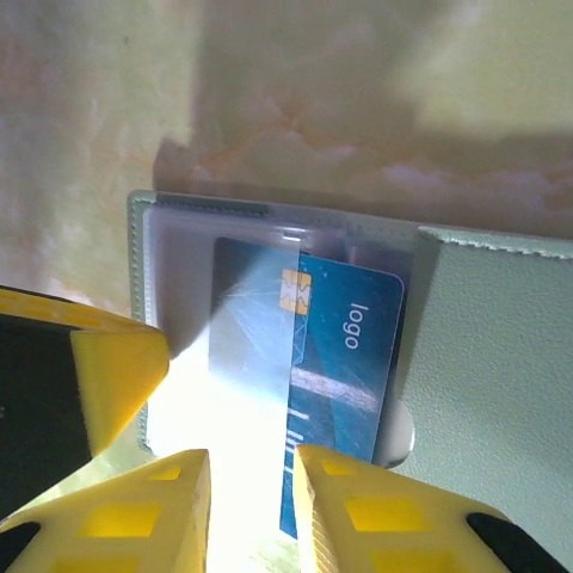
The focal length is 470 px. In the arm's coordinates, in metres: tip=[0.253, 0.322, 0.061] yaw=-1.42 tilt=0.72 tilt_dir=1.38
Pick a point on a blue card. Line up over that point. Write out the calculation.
Blue card: at (347, 346)
Going straight down, the gripper lands at: (343, 401)
Gap right in the image ≈ 0.001 m
Gap up in the image ≈ 0.016 m
Image right, in the arm's axes = (cos(yaw), sin(yaw)) = (cos(-1.42), sin(-1.42)) = (0.150, -0.989)
Image up, in the arm's axes = (-sin(yaw), cos(yaw)) = (0.989, 0.150)
Move = gap right * image right + gap up * image up = 0.001 * (0.150, -0.989) + 0.016 * (0.989, 0.150) = (0.016, 0.001) m
Goal = tip + move = (0.253, 0.322) + (0.016, 0.001) = (0.269, 0.323) m
Distance to move = sqrt(0.016^2 + 0.001^2) = 0.016 m
Lined up before the move (within 0.02 m)? 0.016 < 0.02, so yes
